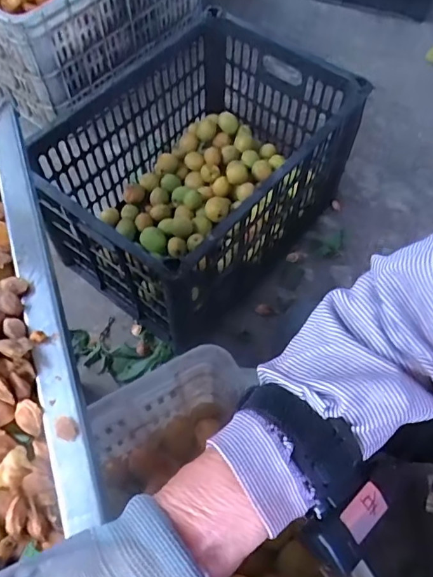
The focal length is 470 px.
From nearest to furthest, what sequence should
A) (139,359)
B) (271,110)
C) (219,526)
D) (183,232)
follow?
(219,526) → (139,359) → (183,232) → (271,110)

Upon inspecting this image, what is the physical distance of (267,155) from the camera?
1066 millimetres

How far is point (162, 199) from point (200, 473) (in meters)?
0.785

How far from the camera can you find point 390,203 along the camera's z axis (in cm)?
106.4

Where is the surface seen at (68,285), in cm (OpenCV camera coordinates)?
(-30.2, -0.6, 95.0)

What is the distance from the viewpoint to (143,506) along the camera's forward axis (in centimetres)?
23.1

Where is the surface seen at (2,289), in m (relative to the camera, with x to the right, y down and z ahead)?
(-0.164, 0.001, 0.356)

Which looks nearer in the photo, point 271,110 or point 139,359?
point 139,359

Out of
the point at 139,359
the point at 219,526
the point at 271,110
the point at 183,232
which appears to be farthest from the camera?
the point at 271,110

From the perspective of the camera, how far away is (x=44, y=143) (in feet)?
2.470

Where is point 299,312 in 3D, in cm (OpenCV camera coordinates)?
(16.1, 4.8, 90.6)

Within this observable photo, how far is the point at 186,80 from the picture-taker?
963 millimetres

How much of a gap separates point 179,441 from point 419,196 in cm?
81.3

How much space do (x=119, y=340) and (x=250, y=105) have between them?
604 millimetres

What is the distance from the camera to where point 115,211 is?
0.959 m

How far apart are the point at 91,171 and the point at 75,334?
302 mm

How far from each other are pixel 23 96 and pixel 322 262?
2.575ft

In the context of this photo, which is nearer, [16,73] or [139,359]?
[139,359]

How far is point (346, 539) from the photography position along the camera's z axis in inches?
10.01

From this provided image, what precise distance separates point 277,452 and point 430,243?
0.472ft

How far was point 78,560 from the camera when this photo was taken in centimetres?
20.8

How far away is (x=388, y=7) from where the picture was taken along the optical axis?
1892 millimetres

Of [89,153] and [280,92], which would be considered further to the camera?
[280,92]
